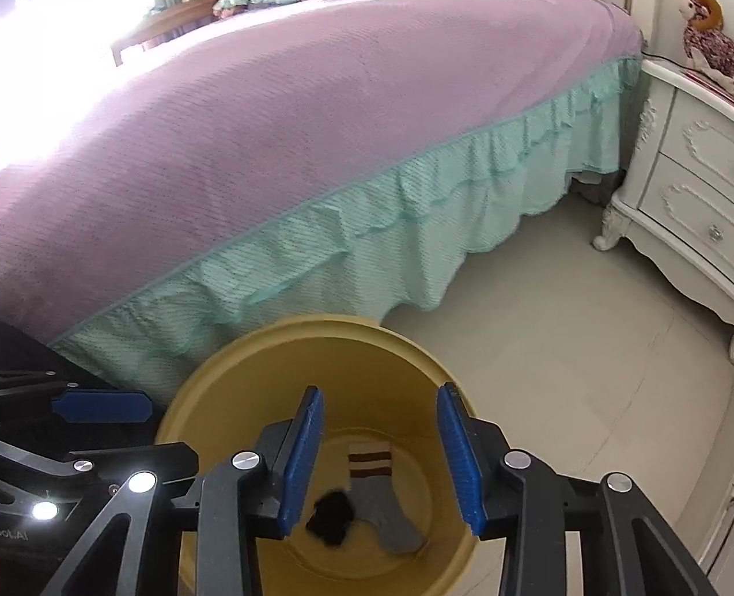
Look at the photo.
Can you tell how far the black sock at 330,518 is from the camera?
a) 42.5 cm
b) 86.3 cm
a) 42.5 cm
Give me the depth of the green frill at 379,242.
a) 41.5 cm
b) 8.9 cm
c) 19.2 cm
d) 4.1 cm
a) 41.5 cm
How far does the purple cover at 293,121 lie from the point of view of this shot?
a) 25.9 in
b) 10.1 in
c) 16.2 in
b) 10.1 in
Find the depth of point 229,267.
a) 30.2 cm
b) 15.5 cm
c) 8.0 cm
a) 30.2 cm
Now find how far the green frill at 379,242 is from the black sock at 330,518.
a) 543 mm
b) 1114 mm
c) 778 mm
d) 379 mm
d) 379 mm
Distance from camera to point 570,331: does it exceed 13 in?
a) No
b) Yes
b) Yes
